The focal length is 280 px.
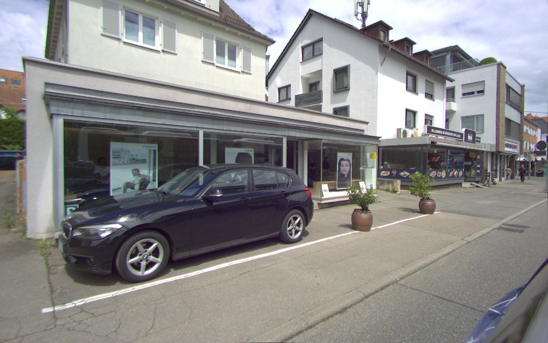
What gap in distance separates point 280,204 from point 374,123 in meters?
15.0

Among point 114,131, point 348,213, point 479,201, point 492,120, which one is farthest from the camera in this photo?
point 492,120

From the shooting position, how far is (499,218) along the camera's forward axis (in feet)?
27.0

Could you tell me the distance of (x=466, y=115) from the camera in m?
28.5

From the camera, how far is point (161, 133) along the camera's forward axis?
10.6 meters

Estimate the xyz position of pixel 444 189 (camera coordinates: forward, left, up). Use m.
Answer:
(17.34, -10.66, -1.24)

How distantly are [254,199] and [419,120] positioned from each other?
2125 centimetres

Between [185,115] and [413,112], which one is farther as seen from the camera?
[413,112]

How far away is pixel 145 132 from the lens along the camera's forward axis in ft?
33.6

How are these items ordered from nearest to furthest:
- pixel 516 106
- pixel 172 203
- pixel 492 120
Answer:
pixel 172 203
pixel 492 120
pixel 516 106

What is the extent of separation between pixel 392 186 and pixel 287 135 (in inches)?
326

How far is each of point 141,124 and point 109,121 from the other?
57 cm

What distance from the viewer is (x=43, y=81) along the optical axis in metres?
5.10

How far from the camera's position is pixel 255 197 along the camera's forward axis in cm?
475

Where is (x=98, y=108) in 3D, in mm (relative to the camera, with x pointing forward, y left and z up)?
(5029, 3050, 1022)

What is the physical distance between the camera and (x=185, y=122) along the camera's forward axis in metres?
6.07

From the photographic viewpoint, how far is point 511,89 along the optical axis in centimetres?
3012

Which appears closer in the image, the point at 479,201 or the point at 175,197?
the point at 175,197

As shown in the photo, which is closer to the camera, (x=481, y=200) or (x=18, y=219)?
(x=18, y=219)

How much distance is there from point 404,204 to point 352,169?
8.69 feet

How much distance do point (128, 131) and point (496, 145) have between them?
30.9 meters

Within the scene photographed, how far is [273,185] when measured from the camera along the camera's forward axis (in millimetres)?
5462

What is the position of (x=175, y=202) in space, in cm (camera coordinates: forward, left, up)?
(386, 129, -44)
